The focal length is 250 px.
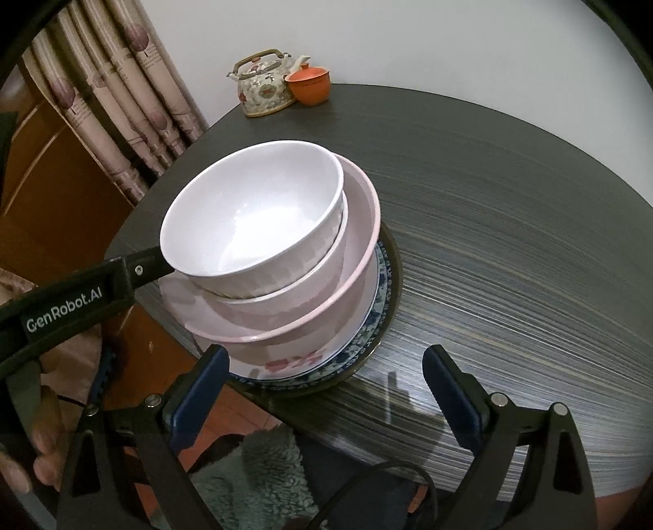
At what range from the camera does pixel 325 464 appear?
15.2 centimetres

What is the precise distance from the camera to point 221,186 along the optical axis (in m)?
0.17

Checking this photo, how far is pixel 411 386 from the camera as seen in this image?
0.17m

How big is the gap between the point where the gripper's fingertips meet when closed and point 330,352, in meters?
0.05

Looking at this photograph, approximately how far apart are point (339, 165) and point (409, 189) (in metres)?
0.15

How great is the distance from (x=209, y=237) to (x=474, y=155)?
328mm

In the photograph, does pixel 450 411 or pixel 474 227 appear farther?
pixel 474 227

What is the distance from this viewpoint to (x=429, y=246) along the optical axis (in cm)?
21.9

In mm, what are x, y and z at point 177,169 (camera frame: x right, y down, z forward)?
(-291, -209, 399)

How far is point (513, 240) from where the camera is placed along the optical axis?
203 millimetres

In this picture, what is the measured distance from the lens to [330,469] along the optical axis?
0.15 meters

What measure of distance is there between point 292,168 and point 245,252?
6.8 centimetres

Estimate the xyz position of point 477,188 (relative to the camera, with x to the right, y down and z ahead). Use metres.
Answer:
(0.175, -0.101, 0.240)

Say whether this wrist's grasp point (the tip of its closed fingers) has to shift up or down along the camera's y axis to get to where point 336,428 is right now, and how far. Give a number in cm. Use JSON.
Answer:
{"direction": "down", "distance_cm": 7.8}

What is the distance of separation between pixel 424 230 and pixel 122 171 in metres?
0.92

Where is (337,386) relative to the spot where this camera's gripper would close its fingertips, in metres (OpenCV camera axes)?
(0.008, 0.049, 0.051)

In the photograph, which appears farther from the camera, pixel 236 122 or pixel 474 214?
pixel 236 122

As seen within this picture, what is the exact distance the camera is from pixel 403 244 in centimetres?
22.5

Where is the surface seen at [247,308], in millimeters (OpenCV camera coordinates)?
(-42, 18, 130)

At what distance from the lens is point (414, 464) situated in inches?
5.48

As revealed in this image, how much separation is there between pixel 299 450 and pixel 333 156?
21.0 centimetres

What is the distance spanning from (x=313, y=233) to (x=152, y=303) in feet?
0.85

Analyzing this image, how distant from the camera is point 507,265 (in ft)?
0.64

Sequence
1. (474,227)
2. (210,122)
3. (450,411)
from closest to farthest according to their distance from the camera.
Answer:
(450,411) → (474,227) → (210,122)

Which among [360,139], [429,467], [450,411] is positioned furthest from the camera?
[360,139]

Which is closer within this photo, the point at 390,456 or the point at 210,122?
the point at 390,456

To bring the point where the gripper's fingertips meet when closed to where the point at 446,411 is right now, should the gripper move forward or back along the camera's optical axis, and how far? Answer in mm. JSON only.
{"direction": "back", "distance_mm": 48}
